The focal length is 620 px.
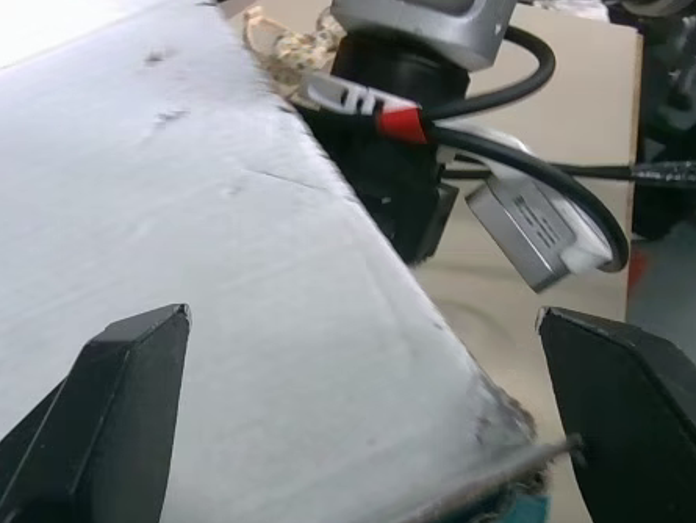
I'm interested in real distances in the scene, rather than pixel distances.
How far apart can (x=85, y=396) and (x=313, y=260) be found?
8.0 cm

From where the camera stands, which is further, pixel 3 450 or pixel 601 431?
pixel 601 431

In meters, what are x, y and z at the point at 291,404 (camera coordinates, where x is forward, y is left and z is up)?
(0.106, 0.010, -0.025)

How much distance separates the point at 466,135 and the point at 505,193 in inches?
0.96

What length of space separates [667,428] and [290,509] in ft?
0.189

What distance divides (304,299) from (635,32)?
2.220ft

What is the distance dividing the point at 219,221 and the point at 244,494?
0.260 feet

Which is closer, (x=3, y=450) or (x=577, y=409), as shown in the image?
(x=3, y=450)

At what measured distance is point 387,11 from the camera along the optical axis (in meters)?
0.196

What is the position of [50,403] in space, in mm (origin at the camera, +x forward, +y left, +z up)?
(68, 34, -16)

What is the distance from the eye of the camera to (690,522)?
2.57 inches

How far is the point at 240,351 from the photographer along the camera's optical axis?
0.396 ft

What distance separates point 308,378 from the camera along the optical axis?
0.107 meters

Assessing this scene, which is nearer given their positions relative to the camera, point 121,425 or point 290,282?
point 121,425

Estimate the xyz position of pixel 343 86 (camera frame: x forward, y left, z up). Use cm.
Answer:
(20.6, 0.2, 5.7)

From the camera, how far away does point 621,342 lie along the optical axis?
8.1 centimetres

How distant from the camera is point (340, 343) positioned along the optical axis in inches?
4.77

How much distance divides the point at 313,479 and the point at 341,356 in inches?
1.04

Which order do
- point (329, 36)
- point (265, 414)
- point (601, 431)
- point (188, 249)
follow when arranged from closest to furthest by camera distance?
point (601, 431) → point (265, 414) → point (188, 249) → point (329, 36)

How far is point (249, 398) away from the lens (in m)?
0.113

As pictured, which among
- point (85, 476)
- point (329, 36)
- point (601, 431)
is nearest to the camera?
point (85, 476)

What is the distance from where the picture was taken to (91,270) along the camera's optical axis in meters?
0.147

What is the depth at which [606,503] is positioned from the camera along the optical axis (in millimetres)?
81
